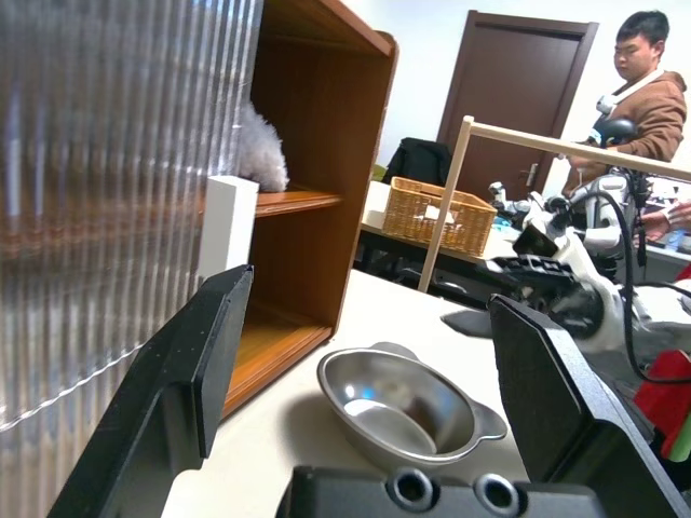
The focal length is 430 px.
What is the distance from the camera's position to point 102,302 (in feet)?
0.62

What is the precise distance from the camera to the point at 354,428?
316 mm

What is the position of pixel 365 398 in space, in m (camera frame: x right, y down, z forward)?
(0.019, 0.132, 0.403)

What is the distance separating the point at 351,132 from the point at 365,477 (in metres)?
0.39

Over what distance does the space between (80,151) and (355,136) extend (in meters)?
0.29

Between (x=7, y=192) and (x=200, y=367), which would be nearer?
(x=200, y=367)

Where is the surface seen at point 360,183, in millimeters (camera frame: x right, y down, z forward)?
(15, -77, 427)

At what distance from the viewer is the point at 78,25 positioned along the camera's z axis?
5.77 inches

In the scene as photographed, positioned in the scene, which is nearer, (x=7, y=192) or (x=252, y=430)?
(x=7, y=192)

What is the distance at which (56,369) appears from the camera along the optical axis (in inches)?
7.04

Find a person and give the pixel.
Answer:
[648, 86]

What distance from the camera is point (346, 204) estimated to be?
17.31 inches

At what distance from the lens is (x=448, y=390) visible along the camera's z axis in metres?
0.38

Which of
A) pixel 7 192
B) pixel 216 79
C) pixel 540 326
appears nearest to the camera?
pixel 540 326

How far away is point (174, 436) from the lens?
2.87 inches

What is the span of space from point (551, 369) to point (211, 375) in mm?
64

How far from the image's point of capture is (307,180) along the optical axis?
0.45 meters

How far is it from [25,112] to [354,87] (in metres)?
0.31
